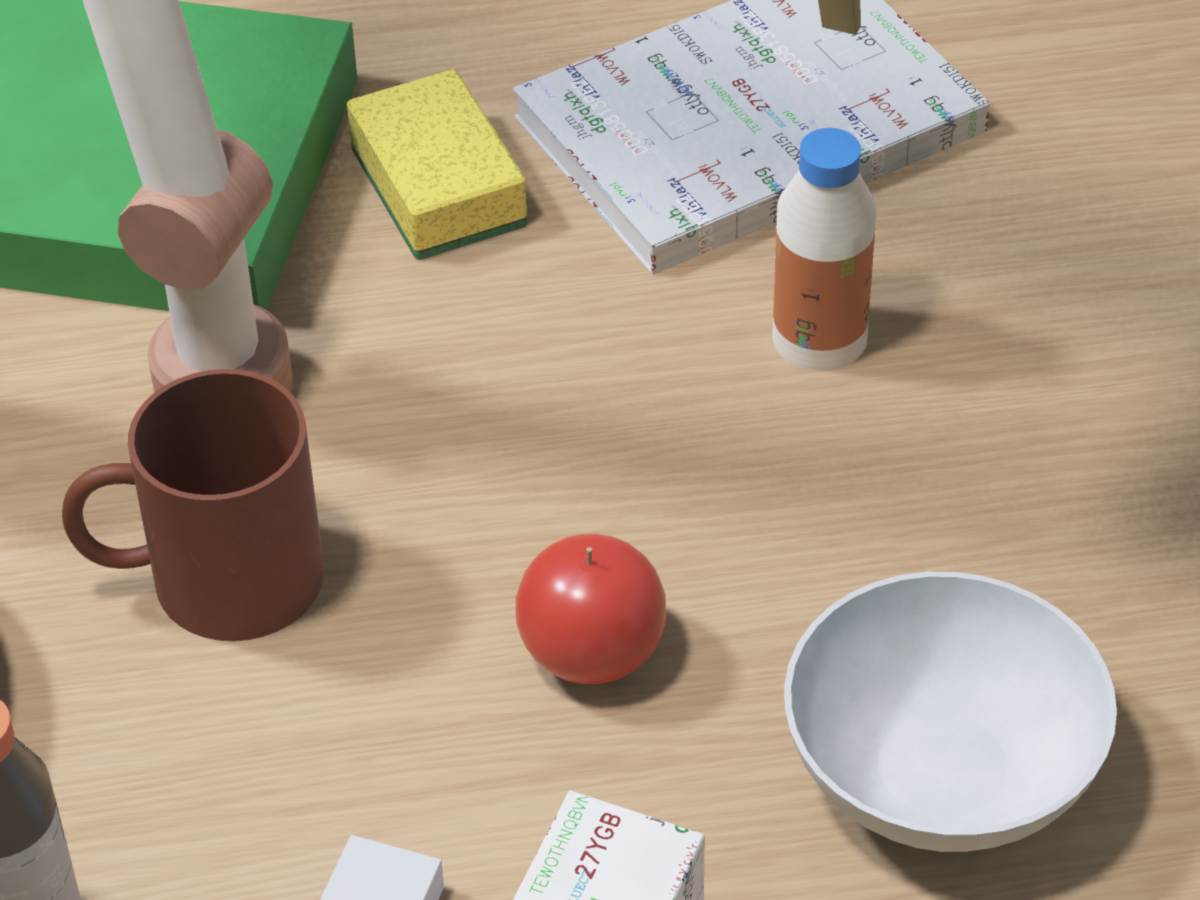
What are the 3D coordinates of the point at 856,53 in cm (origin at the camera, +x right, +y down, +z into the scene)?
(14.4, -22.3, 170.2)

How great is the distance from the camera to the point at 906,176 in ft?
5.461

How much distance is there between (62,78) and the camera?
1.663m

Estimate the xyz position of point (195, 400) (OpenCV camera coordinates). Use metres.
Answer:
(-0.192, -0.024, 1.438)

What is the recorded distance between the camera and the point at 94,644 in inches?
57.12

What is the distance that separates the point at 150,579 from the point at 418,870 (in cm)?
23.5

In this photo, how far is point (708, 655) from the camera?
4.727 ft

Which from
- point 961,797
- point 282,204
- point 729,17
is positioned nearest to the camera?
point 961,797

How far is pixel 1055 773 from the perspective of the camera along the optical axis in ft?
4.506

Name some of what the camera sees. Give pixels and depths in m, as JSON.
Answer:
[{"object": "bottle", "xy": [824, 255], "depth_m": 1.505}, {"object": "sponge", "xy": [437, 164], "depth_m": 1.623}]

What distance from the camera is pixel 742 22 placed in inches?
67.79

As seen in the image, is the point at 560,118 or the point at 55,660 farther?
the point at 560,118

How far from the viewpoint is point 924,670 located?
1.418 metres

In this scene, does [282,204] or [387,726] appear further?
[282,204]

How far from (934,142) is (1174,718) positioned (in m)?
0.401

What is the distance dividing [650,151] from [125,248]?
0.325 metres

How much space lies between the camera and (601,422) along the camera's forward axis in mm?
1544

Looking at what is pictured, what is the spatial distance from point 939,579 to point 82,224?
19.62 inches
